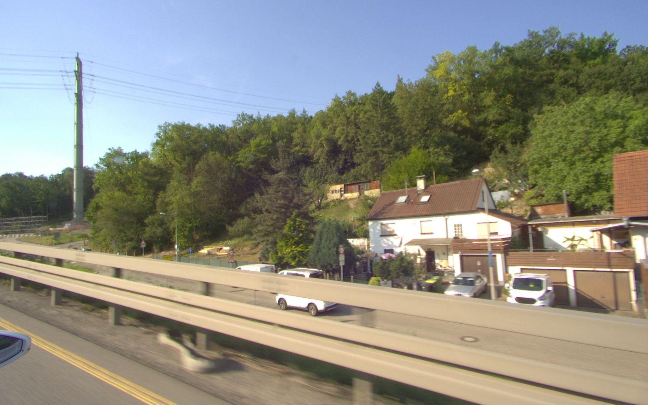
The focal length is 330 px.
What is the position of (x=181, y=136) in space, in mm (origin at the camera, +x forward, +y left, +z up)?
(75242, 32542, 15785)

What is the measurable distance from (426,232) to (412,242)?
5.21 ft

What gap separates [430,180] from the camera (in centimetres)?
4044

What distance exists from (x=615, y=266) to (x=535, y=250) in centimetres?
790

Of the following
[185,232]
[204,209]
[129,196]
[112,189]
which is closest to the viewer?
[185,232]

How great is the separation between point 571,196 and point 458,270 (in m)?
13.7

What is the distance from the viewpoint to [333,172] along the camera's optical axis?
241 feet

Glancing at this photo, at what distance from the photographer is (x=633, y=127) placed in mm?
27608

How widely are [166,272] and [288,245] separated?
72.8ft

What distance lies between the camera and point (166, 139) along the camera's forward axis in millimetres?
71245

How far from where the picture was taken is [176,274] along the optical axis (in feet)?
131

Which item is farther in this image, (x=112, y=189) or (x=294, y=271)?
(x=112, y=189)

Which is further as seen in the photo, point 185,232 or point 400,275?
point 185,232

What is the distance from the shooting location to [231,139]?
7961 centimetres

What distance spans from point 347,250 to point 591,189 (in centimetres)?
2241

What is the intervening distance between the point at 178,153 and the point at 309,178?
27436 millimetres

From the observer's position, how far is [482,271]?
81.6 ft

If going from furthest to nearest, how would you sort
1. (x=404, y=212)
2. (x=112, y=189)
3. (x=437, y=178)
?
1. (x=112, y=189)
2. (x=437, y=178)
3. (x=404, y=212)

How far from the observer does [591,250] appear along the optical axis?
20.4 metres

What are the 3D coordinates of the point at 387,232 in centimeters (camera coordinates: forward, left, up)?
(3325, -630, -225)

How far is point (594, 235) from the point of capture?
859 inches

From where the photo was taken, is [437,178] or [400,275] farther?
[437,178]

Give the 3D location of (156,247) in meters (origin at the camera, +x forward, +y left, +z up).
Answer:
(58.67, 29.78, -6.59)
